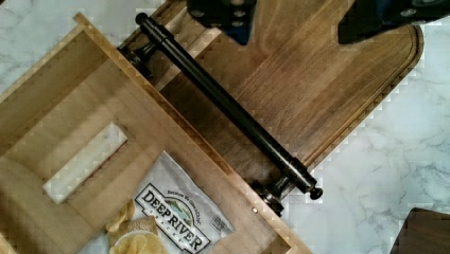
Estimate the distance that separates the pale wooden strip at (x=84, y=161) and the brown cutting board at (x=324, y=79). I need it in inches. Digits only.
12.8

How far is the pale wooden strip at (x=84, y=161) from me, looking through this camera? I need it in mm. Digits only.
398

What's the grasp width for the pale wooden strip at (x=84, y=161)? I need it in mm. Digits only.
30

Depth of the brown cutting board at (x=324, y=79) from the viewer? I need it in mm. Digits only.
445

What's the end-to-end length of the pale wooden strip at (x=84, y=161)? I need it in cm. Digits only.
11.1

